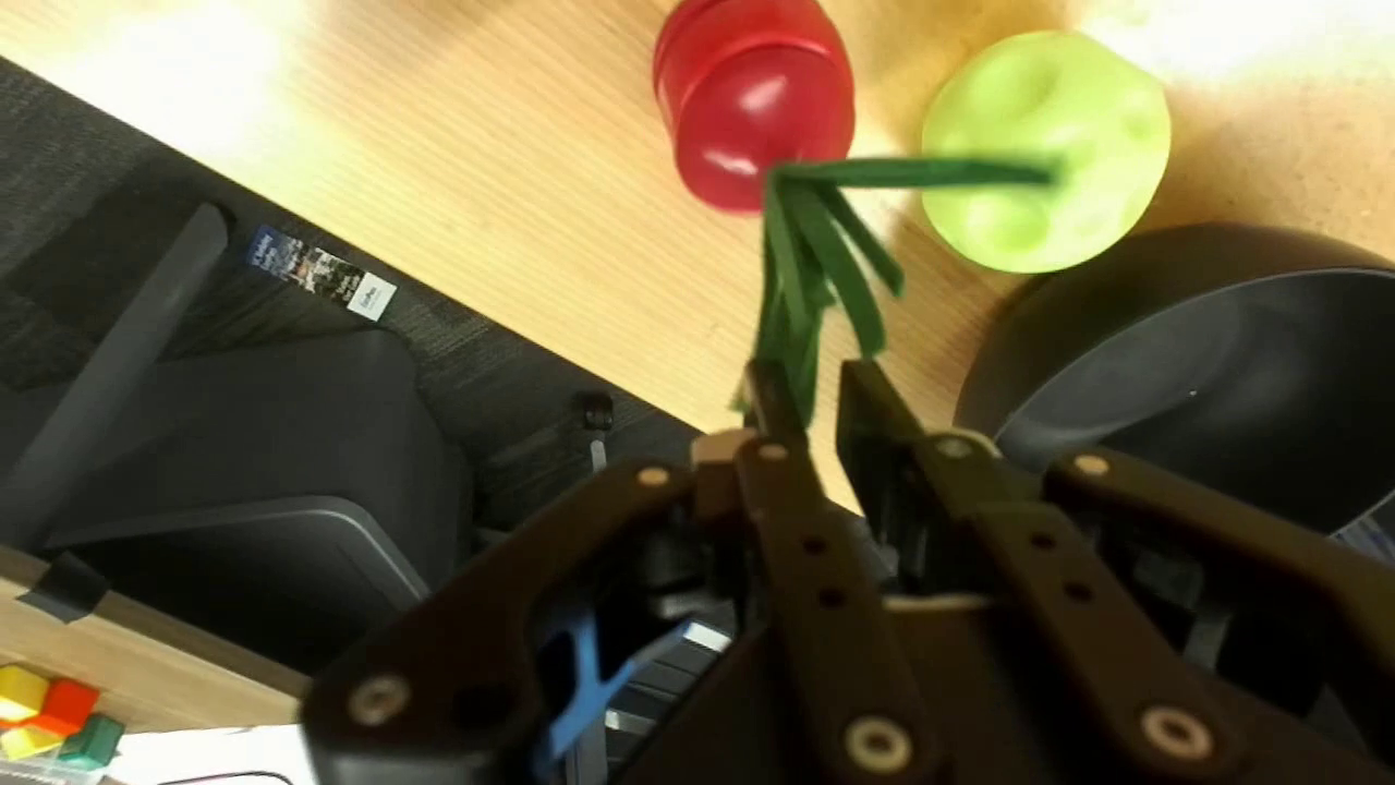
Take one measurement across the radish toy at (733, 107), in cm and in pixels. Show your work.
Physical span ~ 4.9 cm
Opposite edges: (662, 107), (854, 107)
Span in the image = 854 - 662 = 192 px
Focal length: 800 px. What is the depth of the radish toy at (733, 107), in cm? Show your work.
Distance = focal length * physical span / span in the image = 800 * 4.9 / 192 = 20.4 cm
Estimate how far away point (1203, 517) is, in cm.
11.0
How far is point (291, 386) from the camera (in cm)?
123.4
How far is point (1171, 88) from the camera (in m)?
0.245
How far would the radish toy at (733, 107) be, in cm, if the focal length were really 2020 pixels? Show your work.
Distance = focal length * physical span / span in the image = 2020 * 4.9 / 192 = 51.6 cm
